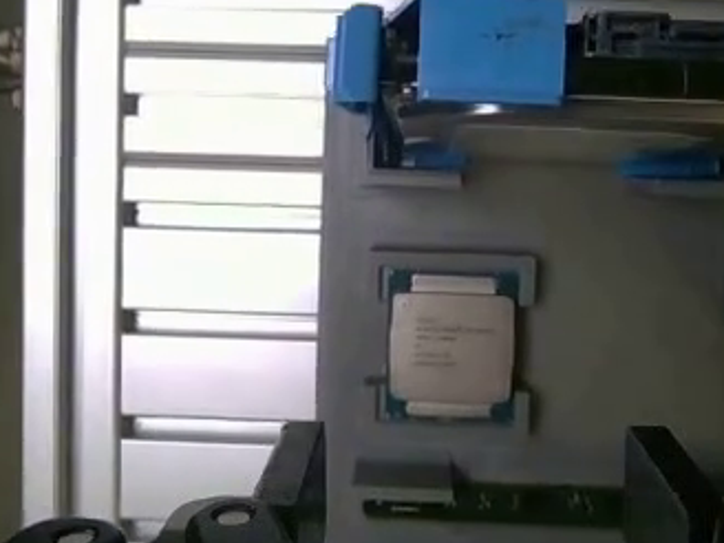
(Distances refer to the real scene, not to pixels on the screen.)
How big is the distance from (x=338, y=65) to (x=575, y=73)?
0.043m

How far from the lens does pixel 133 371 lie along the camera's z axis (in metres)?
0.329

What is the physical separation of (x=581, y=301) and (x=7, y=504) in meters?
1.122

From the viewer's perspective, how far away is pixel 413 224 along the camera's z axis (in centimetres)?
30.8

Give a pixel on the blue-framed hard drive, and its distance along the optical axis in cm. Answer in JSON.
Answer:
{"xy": [669, 71], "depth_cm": 15.3}

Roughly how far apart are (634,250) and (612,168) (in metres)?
0.030

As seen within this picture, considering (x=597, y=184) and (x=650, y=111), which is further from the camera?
(x=597, y=184)

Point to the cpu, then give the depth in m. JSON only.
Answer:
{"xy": [451, 343], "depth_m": 0.299}

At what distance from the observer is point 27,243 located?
1.064ft

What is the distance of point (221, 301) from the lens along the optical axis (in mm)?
324

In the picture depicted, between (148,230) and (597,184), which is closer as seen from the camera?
(597,184)

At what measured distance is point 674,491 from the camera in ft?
0.381

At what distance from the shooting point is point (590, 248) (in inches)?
12.00

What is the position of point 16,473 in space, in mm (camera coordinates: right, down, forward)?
(-468, 272, 1222)

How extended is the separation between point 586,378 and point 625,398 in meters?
0.016

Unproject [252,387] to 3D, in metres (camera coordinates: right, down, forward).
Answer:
(-0.040, 0.042, 0.327)

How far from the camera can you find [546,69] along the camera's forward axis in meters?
0.149

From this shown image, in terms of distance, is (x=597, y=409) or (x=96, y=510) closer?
(x=597, y=409)

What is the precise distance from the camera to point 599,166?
0.301 meters
